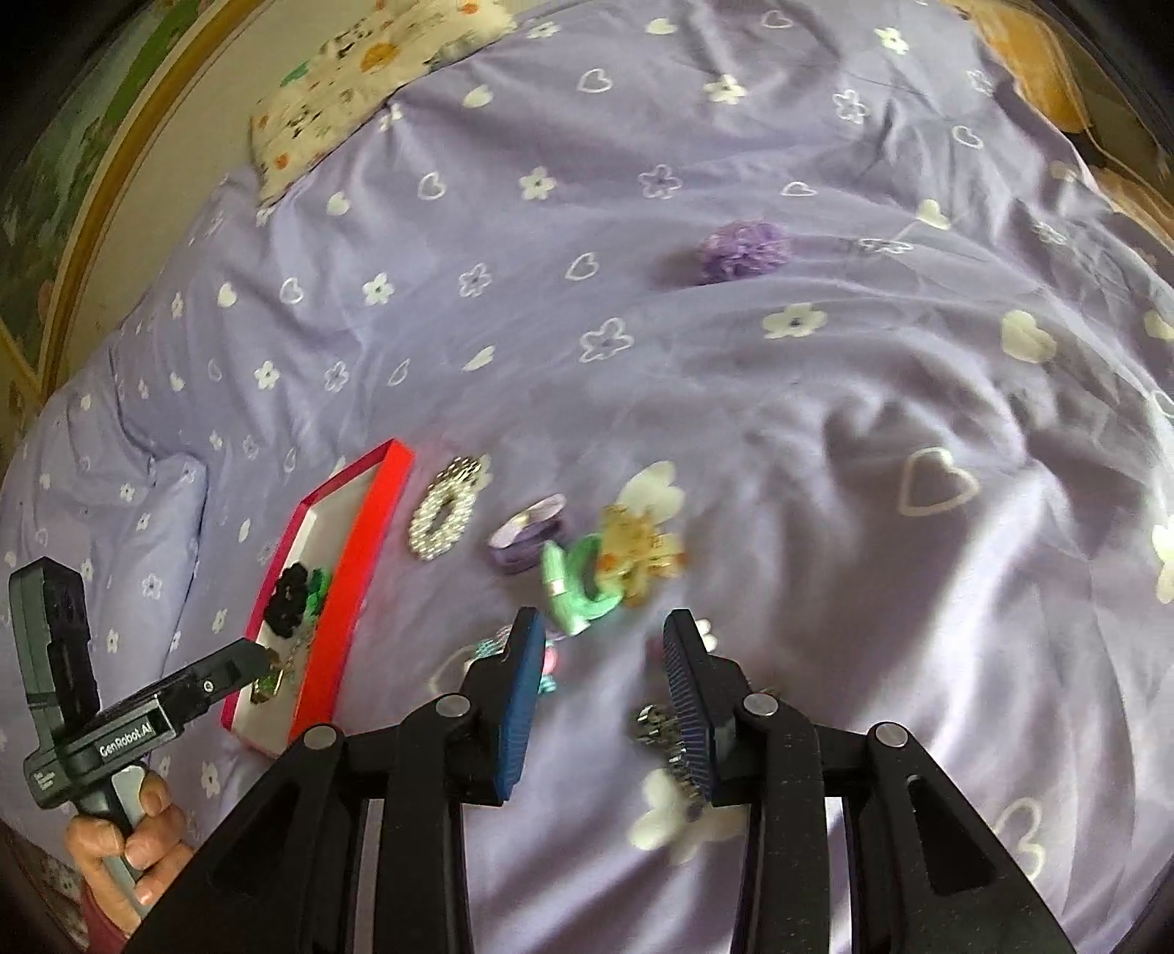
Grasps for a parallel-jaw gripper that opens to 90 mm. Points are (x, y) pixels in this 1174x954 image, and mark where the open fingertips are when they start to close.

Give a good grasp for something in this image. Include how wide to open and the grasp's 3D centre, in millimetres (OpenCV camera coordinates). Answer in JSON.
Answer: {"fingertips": [[404, 549], [486, 483]], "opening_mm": 80, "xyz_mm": [-107, 10, 303]}

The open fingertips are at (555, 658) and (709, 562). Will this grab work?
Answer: No

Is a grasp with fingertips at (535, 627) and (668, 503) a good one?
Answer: Yes

